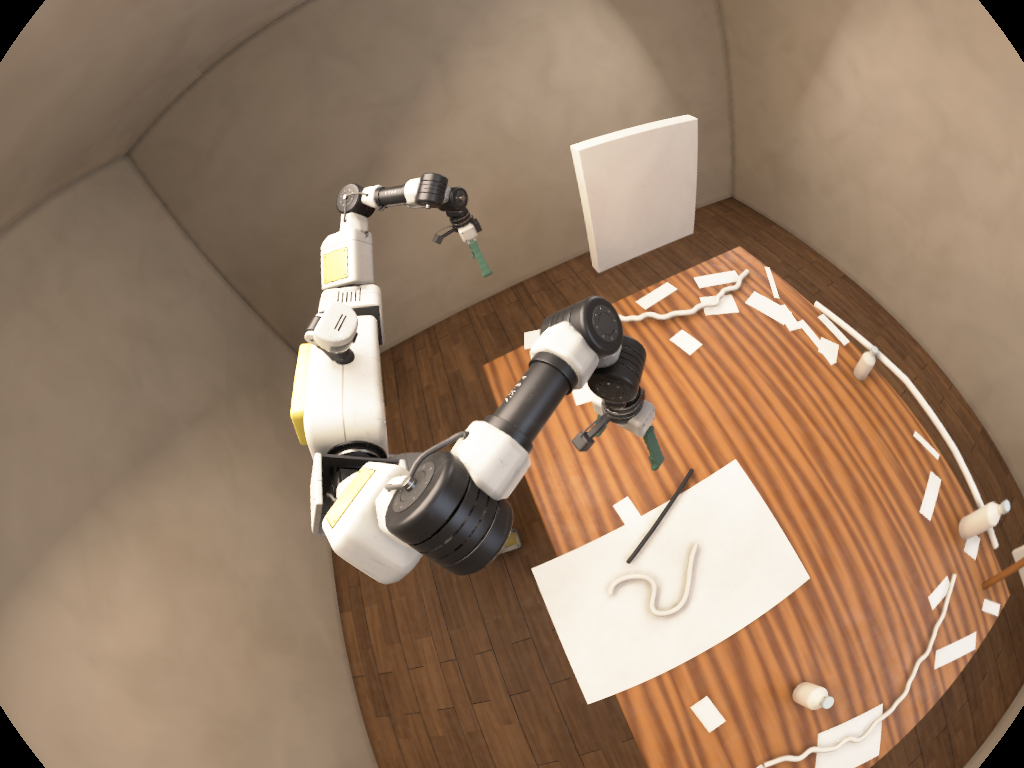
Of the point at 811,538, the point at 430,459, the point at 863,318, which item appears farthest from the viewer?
the point at 863,318

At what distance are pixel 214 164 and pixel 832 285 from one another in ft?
13.931

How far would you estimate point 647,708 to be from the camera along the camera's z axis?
59.8 cm

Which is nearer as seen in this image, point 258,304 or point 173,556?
point 173,556

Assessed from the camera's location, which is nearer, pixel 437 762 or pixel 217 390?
pixel 437 762

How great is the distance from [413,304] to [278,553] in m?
1.983

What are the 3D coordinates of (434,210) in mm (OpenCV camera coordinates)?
(-519, -1162, 2215)

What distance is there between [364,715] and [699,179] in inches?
179.45

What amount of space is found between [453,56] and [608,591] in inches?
102.10

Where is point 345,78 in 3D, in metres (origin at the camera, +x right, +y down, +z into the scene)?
(-0.940, -1.725, 1.391)

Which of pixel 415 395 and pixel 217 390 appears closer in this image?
pixel 217 390

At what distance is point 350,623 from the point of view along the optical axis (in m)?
1.647

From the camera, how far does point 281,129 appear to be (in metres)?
1.457

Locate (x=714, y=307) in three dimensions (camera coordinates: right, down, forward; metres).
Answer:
(0.769, -0.291, 1.218)

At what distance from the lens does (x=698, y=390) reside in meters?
1.062

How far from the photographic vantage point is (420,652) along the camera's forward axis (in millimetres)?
1470

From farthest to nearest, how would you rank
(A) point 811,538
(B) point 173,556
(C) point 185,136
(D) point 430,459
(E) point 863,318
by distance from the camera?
(E) point 863,318 > (C) point 185,136 > (B) point 173,556 > (A) point 811,538 > (D) point 430,459

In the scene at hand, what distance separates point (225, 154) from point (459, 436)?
7.949 ft

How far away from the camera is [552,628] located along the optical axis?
1399 mm

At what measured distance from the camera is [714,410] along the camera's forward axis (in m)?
1.006

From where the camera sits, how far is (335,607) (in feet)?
5.574

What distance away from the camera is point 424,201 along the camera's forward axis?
34.23 inches

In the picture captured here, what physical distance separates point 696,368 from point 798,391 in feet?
1.215
